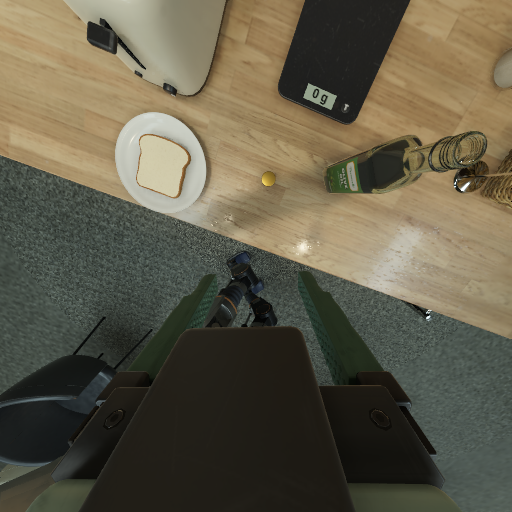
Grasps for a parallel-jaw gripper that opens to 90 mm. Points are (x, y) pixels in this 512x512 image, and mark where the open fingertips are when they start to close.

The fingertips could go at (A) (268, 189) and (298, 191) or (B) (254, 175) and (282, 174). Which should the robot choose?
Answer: B

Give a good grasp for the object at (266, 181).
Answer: [[258, 174], [278, 185]]

